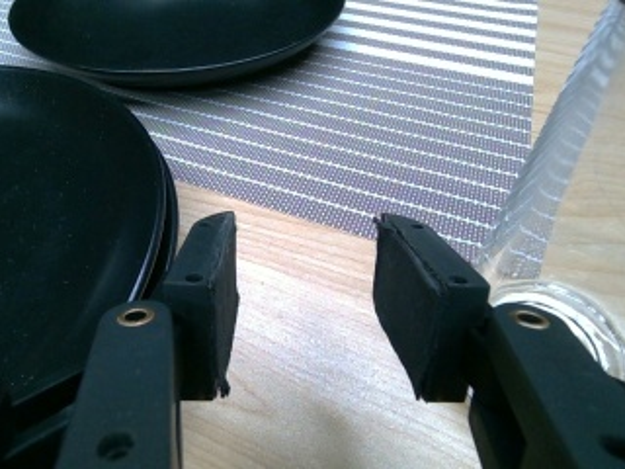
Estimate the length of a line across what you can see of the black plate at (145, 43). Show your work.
True size ≈ 16.1 cm
Opposite edges: (22, 42), (309, 42)
Apparent size = 309 − 22 = 287 px
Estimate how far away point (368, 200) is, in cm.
18.7
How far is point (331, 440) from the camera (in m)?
0.125
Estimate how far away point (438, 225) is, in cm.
17.7
